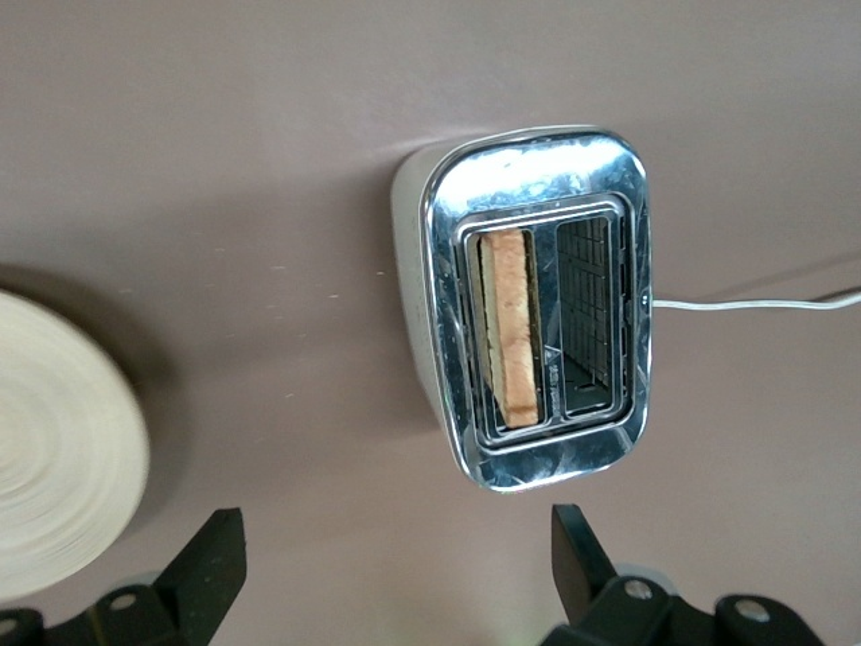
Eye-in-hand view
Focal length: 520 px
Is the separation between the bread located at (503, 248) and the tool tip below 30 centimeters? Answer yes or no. Yes
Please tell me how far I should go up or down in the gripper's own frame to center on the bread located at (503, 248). 8.8 centimeters up
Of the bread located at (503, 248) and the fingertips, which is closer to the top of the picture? The bread located at (503, 248)
